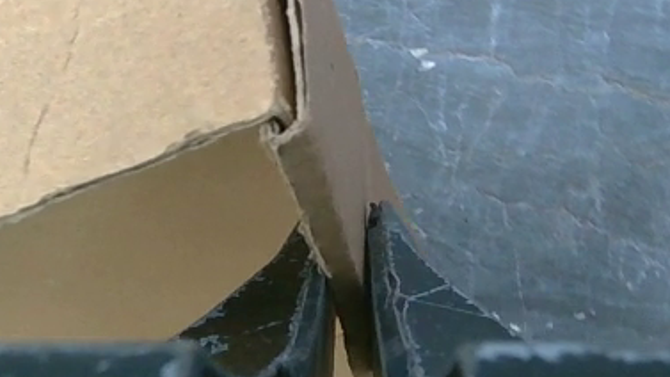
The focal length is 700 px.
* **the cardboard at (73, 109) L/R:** Left.
